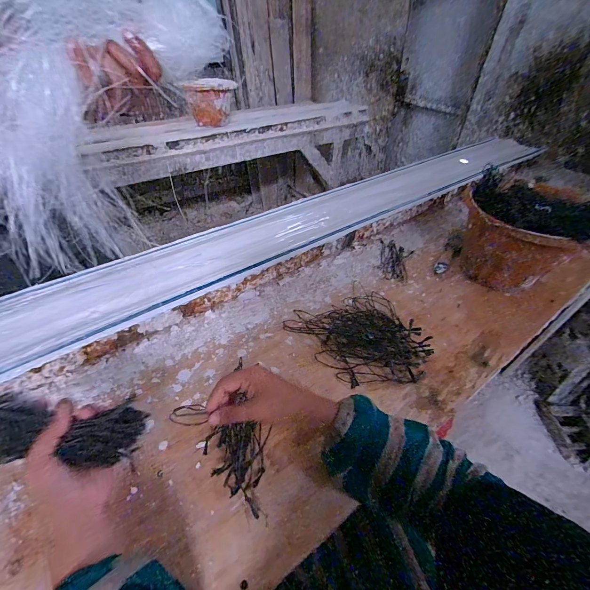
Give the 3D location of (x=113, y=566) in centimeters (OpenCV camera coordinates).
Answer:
(-16.0, 23.8, 25.7)

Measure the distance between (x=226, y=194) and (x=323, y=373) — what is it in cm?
240.8

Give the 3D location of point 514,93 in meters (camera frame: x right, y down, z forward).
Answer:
(0.995, -0.914, 1.327)

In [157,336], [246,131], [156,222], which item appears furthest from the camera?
[156,222]

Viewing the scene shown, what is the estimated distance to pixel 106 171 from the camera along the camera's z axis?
118.7cm

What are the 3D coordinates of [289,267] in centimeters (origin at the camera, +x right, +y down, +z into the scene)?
(-1.2, -6.1, 65.5)

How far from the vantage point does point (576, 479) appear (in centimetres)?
109.9

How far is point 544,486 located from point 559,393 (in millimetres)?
374

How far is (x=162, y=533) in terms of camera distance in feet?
1.075

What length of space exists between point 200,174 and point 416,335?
2.355 m

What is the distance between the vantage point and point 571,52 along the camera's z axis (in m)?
1.068

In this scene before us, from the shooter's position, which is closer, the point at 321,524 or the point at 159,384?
the point at 321,524

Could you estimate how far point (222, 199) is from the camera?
256.7cm

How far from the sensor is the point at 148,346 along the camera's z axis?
51.1cm

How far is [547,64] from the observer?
114.5cm

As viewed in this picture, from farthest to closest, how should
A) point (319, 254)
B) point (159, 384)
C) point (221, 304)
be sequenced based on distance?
point (319, 254)
point (221, 304)
point (159, 384)

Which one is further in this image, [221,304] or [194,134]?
[194,134]

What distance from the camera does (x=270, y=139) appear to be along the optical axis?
148.7 cm

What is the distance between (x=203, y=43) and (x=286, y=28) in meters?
0.568

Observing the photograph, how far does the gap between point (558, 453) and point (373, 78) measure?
2203 millimetres

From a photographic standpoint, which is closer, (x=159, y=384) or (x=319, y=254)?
(x=159, y=384)

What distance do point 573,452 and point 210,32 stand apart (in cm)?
285.5

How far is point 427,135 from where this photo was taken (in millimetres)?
1829
